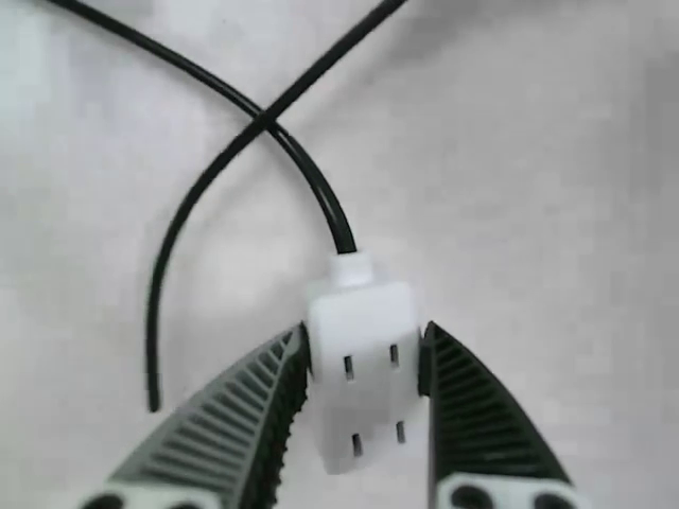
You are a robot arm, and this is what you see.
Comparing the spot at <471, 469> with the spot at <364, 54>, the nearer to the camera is the spot at <471, 469>.
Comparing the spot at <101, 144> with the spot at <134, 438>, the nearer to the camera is the spot at <101, 144>.
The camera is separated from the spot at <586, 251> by 12.8 cm.
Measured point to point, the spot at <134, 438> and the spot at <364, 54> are 13.3 cm apart.
